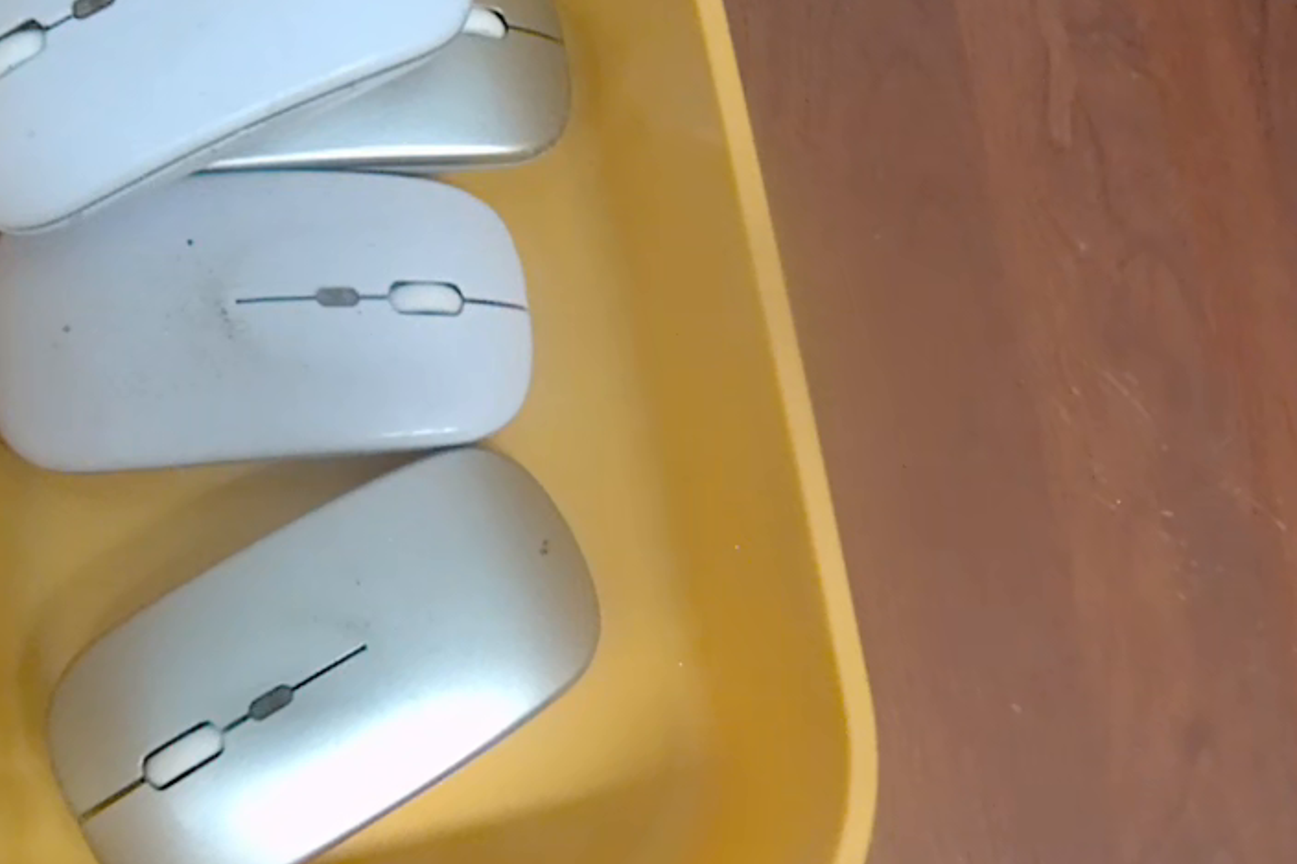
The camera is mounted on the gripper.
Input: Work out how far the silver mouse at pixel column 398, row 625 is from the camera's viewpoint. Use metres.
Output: 0.244 metres
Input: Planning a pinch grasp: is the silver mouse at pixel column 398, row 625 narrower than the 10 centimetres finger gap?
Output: Yes
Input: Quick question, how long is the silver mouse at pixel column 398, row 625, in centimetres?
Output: 10.9 centimetres
